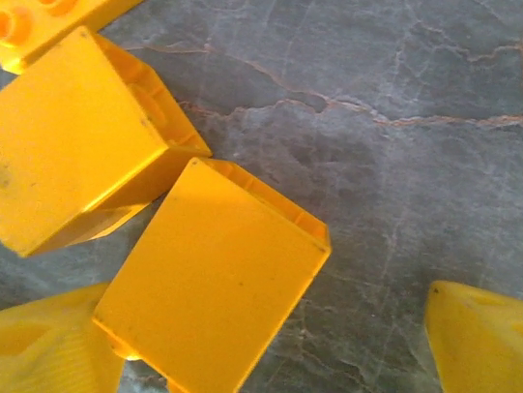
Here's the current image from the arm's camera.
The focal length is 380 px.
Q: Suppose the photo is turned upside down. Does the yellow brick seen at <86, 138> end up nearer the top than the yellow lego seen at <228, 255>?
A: No.
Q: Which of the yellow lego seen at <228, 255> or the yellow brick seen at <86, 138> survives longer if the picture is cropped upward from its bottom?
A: The yellow brick.
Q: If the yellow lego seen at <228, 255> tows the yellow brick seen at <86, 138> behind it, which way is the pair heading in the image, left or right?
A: Right.
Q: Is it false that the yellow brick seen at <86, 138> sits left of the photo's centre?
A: No.
